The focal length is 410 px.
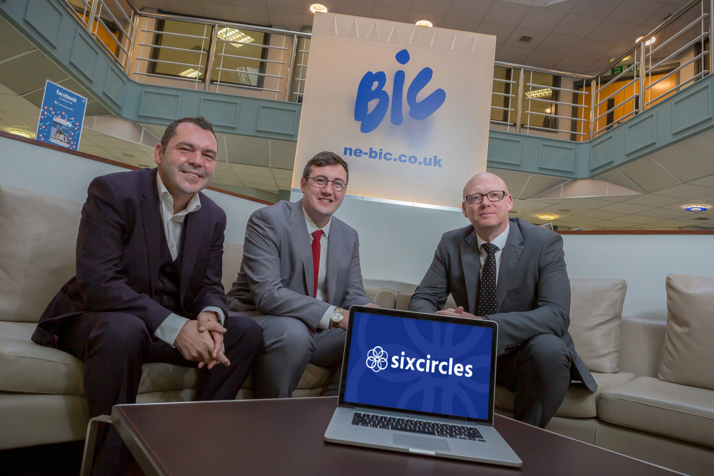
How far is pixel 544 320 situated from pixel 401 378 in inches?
32.7

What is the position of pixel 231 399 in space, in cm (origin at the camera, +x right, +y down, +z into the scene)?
(-34, 45, 112)

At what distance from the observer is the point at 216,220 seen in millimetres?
1525

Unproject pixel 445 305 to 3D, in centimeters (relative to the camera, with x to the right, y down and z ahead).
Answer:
(45, 34, 203)

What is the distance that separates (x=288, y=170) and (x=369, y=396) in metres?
6.13

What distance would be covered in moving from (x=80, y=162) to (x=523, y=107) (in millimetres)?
7924

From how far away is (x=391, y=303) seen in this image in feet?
7.03

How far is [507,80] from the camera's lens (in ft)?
23.8

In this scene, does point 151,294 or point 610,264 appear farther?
point 610,264

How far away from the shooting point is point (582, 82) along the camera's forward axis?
26.7ft

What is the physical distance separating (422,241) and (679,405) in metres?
1.61

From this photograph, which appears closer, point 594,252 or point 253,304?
point 253,304

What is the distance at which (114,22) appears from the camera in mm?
6145

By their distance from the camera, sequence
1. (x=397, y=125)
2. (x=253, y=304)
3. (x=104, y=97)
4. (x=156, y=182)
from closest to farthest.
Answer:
(x=156, y=182) < (x=253, y=304) < (x=397, y=125) < (x=104, y=97)

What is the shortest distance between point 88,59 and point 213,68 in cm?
206

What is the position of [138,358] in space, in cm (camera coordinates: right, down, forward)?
(-60, 33, 111)

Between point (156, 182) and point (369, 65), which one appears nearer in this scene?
point (156, 182)

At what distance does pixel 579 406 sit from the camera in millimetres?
1445

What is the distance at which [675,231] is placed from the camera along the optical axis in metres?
2.13

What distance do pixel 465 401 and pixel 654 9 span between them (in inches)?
311

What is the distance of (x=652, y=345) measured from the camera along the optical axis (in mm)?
1901

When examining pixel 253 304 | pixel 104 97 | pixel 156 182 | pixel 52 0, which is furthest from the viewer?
pixel 104 97

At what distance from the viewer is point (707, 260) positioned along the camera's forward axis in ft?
6.75
